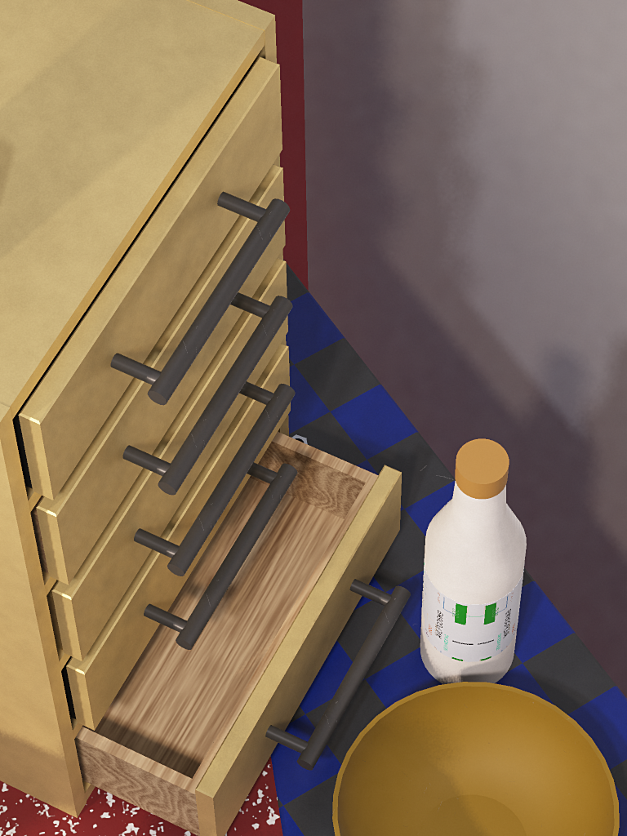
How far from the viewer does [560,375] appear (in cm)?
224.6

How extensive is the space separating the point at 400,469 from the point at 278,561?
0.113m

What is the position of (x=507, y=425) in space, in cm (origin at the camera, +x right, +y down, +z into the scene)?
(16.9, 0.7, 241.1)

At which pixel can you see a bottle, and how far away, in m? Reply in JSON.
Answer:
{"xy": [473, 573], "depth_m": 1.621}

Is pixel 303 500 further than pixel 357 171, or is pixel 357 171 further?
pixel 357 171

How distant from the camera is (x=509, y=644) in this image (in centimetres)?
171.6

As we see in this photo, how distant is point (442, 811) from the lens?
5.565 feet

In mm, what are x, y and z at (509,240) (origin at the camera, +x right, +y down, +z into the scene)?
(156, -141, 2202)

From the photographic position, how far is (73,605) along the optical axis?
1487mm

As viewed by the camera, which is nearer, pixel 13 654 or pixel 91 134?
pixel 91 134

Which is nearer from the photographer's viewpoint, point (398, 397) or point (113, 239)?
point (113, 239)

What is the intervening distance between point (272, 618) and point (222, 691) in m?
0.060

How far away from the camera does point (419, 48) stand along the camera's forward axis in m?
2.175

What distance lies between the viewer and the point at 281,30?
3.140 metres

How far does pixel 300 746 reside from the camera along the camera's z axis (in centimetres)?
166.4

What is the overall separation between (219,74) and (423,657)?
479 mm

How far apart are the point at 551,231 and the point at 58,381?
848 mm

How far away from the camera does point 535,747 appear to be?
1.696 m
